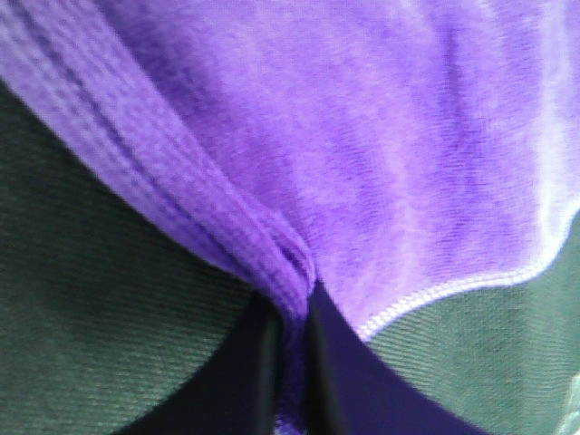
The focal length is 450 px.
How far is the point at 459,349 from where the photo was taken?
162mm

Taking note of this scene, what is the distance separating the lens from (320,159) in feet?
0.37

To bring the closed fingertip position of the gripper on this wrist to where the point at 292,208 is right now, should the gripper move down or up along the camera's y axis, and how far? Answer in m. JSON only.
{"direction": "up", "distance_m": 0.029}

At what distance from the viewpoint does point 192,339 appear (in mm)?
110

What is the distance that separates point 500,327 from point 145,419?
14.7 cm

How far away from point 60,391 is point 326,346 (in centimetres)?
6.2

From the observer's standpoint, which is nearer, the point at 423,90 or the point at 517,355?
the point at 423,90

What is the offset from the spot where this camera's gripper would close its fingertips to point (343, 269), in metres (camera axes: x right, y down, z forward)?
(0.015, -0.012, 0.002)

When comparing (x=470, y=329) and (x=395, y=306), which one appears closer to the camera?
(x=395, y=306)

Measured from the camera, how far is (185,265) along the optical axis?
4.06 inches

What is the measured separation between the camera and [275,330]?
0.302ft

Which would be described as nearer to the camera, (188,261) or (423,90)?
(188,261)

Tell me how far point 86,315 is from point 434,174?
99mm

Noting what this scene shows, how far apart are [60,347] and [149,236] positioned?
0.100 ft

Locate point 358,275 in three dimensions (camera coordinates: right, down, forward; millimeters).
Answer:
(20, 22, 127)

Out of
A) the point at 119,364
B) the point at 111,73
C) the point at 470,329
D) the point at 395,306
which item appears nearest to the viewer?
the point at 111,73

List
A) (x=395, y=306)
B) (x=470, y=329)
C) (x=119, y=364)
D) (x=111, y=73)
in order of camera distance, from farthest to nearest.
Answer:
1. (x=470, y=329)
2. (x=395, y=306)
3. (x=119, y=364)
4. (x=111, y=73)

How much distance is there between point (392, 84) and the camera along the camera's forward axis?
118mm

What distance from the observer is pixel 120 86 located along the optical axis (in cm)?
8.4

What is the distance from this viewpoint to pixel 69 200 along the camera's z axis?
0.289ft

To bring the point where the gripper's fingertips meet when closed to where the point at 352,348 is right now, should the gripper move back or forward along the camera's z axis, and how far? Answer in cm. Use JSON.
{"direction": "back", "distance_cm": 3.7}

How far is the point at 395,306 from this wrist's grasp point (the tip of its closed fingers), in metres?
0.04

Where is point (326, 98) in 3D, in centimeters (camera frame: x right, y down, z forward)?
(0.9, -2.4, 11.0)

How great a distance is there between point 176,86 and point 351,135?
0.151 feet

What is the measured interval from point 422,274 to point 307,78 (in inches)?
2.85

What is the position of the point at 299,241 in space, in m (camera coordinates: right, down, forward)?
(0.003, 0.011, 0.113)

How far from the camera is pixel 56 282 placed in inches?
3.63
